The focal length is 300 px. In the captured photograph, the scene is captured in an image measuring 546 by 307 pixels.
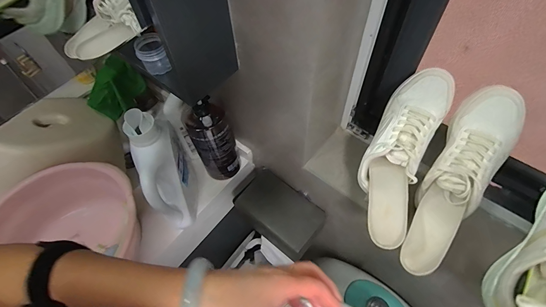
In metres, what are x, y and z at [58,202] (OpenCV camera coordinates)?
(-0.540, 0.124, 0.745)

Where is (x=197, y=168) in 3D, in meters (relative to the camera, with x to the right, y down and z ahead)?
(-0.220, 0.043, 0.865)

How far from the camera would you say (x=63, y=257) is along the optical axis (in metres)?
0.28

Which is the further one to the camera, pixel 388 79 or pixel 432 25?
pixel 388 79

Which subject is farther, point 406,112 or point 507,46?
point 507,46

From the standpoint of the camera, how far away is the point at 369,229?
494 mm

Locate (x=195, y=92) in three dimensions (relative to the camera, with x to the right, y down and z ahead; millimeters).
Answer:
(-154, -121, 585)

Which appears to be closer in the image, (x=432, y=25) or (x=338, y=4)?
(x=338, y=4)

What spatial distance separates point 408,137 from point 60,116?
34.33 inches

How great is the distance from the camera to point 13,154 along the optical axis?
673 mm

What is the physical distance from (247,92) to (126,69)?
1.385ft

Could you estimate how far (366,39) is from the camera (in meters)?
0.50

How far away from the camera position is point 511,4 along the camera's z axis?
3.337ft

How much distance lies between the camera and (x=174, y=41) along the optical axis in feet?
2.09

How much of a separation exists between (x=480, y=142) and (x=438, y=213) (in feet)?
0.43

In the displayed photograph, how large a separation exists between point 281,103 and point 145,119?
0.26m

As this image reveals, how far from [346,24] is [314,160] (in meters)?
0.32

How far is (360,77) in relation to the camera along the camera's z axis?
585 millimetres

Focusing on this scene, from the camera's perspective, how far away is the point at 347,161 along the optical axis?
681mm

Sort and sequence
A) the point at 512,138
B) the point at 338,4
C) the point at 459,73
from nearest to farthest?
the point at 338,4
the point at 512,138
the point at 459,73

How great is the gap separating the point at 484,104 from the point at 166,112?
621 mm

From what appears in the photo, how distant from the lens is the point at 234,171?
2.638ft

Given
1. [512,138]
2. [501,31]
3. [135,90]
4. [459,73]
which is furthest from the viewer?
[459,73]
